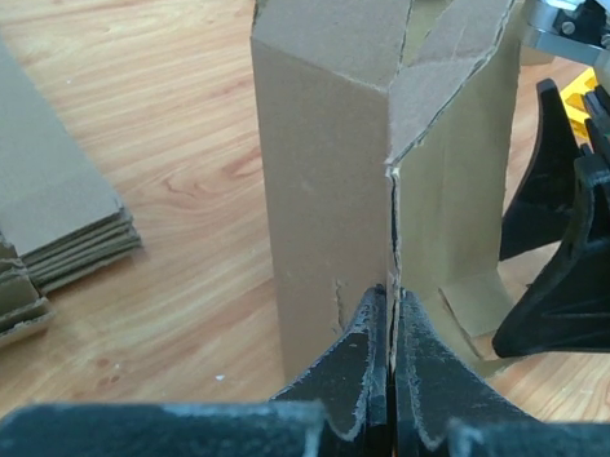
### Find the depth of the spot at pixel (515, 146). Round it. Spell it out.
Forty-eight centimetres.

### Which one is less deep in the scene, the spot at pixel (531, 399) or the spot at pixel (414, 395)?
The spot at pixel (414, 395).

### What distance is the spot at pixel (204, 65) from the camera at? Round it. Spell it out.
Forty-nine centimetres.

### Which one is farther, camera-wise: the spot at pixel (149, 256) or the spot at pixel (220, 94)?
The spot at pixel (220, 94).

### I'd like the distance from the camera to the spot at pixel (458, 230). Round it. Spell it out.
Thirty-two centimetres.

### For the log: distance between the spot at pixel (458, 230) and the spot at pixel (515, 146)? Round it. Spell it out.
Twenty-one centimetres.

